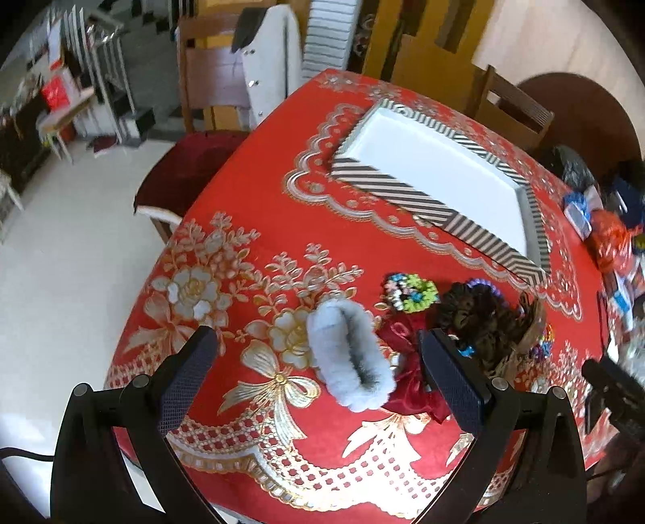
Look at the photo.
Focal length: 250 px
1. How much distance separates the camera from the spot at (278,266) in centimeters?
21.9
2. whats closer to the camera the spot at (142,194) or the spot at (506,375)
spot at (506,375)
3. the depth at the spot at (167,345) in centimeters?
17.0
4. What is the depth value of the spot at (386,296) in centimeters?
21.8
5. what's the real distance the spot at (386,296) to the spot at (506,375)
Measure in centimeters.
14.4
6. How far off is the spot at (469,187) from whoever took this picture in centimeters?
32.1
